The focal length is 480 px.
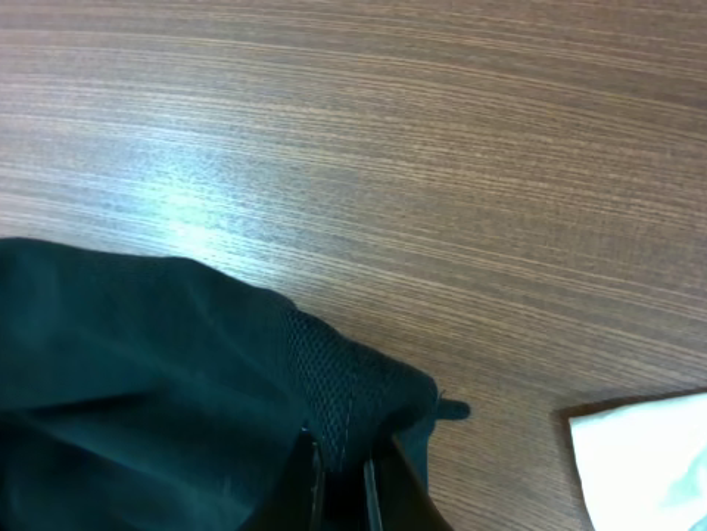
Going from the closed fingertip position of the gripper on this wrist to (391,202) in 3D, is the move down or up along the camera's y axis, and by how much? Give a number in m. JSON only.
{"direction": "up", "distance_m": 0.073}

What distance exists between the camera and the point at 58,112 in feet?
1.21

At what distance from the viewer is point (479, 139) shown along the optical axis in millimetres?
280

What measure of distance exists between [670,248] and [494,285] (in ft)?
0.30

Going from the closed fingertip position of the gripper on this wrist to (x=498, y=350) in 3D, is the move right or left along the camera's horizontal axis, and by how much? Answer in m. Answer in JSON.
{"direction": "right", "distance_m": 0.081}

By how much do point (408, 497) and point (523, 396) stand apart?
0.22 m

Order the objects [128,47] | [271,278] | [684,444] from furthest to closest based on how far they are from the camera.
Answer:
[128,47] → [271,278] → [684,444]

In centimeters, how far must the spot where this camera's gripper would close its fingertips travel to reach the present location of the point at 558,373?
19.7

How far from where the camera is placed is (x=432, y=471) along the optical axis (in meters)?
0.27

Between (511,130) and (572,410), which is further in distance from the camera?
(511,130)

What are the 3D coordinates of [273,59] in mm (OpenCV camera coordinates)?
(-54, -139, 322)

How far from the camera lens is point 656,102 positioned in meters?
0.26

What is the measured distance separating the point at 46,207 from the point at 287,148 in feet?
0.66

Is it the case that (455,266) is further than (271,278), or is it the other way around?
(271,278)

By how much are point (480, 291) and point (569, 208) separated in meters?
0.07

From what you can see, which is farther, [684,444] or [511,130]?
[511,130]

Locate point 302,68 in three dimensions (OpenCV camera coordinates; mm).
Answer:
(-34, -130, 315)

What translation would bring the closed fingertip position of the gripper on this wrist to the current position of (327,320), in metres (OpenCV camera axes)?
(-0.015, -0.001, 0.198)

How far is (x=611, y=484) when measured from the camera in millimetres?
238

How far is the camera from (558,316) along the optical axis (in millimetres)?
259

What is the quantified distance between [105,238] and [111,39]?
15.5 cm

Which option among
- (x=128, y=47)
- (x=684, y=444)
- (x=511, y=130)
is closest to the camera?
(x=684, y=444)

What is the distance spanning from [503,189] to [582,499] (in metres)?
0.17

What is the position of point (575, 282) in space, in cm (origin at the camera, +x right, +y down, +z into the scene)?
(12.0, 0.9, 25.8)

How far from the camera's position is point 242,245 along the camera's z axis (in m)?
0.31

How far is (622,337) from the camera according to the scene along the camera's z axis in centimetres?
24.9

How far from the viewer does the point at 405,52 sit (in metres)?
0.30
